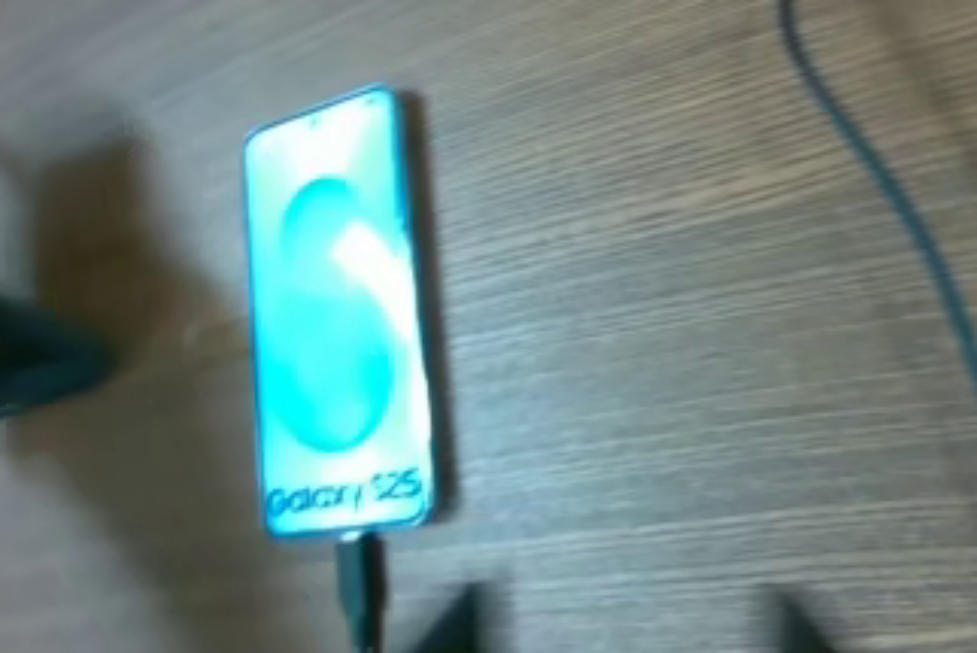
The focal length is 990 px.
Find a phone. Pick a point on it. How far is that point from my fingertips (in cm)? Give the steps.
Where the fingertips would meet: pixel (625, 630), depth: about 9.5 cm
Phone: pixel (344, 405), depth: about 32.1 cm
Forward = object depth - fingertip depth = 32.1 - 9.5 = 22.6 cm
Right of the fingertips: about -9.2 cm
Down from the fingertips: about 1.0 cm
Straight-line distance = sqrt(forward^2 + right^2 + down^2) = sqrt(22.6^2 + (-9.2)^2 + 1.0^2) = 24.4 cm
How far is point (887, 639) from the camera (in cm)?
24.9
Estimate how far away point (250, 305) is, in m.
0.354
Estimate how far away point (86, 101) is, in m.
0.408
